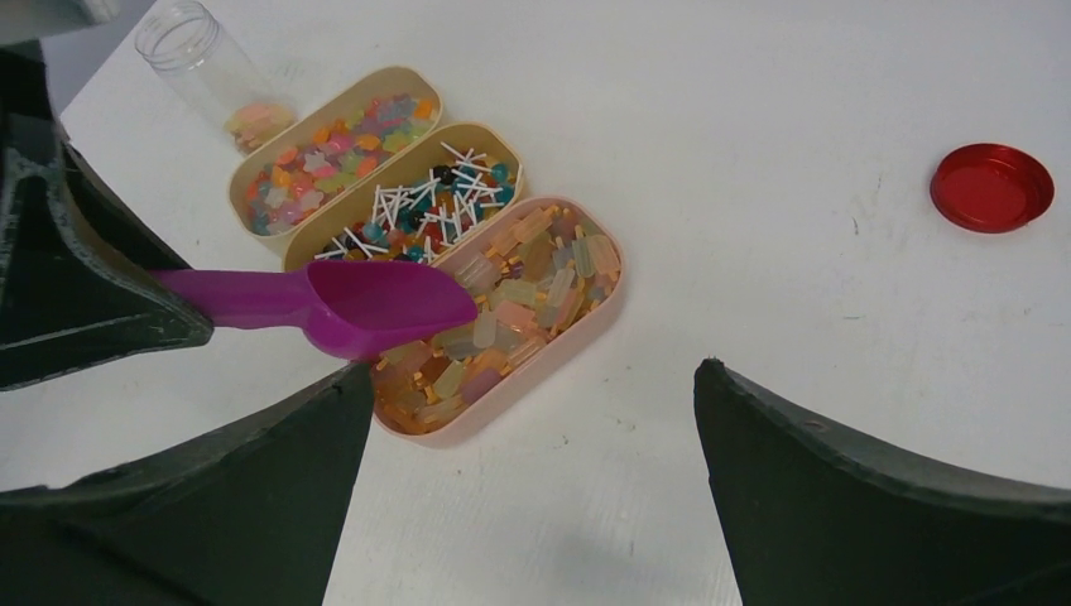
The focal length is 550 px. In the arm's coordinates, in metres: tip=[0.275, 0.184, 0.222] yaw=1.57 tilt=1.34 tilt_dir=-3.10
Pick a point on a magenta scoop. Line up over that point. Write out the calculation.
Magenta scoop: at (366, 306)
Where the gripper would land: (604, 484)
Offset right in the picture ≈ -0.119 m
Offset up in the picture ≈ 0.086 m
Picture right, in the arm's axes = (cos(yaw), sin(yaw)) = (cos(1.57), sin(1.57)) = (0.001, 1.000)
Picture up, in the arm's axes = (-sin(yaw), cos(yaw)) = (-1.000, 0.001)
Move = offset right × picture right + offset up × picture up = -0.119 × (0.001, 1.000) + 0.086 × (-1.000, 0.001) = (-0.086, -0.119) m
Goal = tip + move = (0.275, 0.184) + (-0.086, -0.119) = (0.189, 0.065) m
Distance to move = √((-0.086)² + (-0.119)²) = 0.147 m
Lined up before the move (within 0.02 m)? 0.147 ≥ 0.02, so no
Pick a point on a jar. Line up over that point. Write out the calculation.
Jar: at (195, 56)
Where the gripper would land: (604, 484)
Offset right in the picture ≈ -0.287 m
Offset up in the picture ≈ 0.311 m
Picture right, in the arm's axes = (cos(yaw), sin(yaw)) = (cos(1.57), sin(1.57)) = (0.001, 1.000)
Picture up, in the arm's axes = (-sin(yaw), cos(yaw)) = (-1.000, 0.001)
Move = offset right × picture right + offset up × picture up = -0.287 × (0.001, 1.000) + 0.311 × (-1.000, 0.001) = (-0.311, -0.287) m
Goal = tip + move = (0.275, 0.184) + (-0.311, -0.287) = (-0.036, -0.103) m
Distance to move = √((-0.311)² + (-0.287)²) = 0.423 m
Lined up before the move (within 0.02 m)? 0.423 ≥ 0.02, so no
